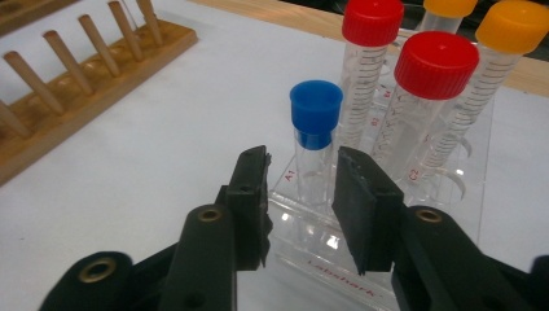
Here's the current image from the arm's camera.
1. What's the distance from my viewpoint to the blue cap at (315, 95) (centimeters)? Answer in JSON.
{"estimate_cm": 8.7}
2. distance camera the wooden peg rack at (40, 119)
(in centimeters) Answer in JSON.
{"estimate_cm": 24.2}
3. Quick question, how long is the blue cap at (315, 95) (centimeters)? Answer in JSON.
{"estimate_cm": 2.3}
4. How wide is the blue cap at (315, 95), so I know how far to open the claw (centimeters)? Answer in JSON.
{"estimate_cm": 1.4}
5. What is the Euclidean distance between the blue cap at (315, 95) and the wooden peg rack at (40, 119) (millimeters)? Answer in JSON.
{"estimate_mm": 265}
